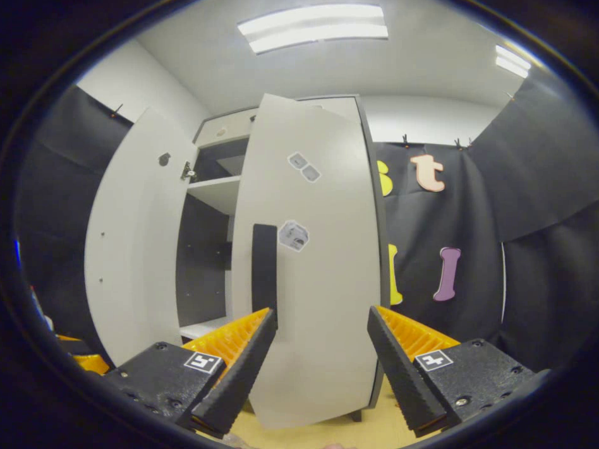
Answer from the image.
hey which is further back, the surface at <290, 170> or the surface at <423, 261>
the surface at <423, 261>

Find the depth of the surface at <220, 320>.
23.7 inches

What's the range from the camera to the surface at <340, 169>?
14.9 inches

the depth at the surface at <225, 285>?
27.6 inches

